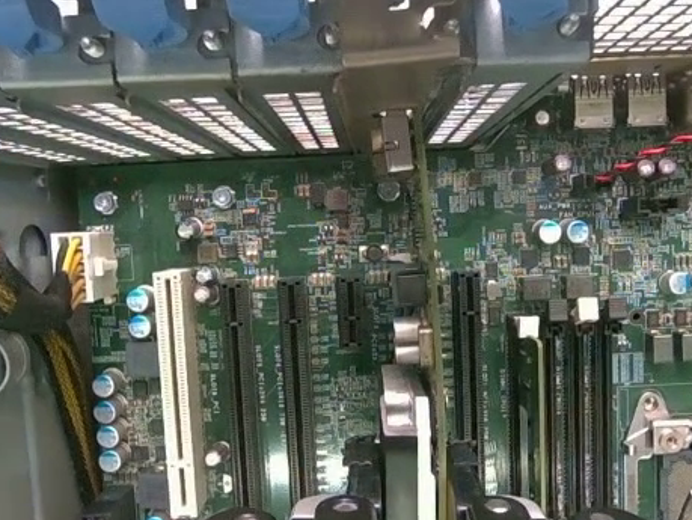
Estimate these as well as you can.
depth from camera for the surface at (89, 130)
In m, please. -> 0.147
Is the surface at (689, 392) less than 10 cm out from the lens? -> no
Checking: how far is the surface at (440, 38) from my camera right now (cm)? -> 10.0
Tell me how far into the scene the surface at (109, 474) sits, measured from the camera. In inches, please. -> 8.5
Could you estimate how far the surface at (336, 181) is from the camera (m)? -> 0.212
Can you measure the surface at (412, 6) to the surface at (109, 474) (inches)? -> 7.6
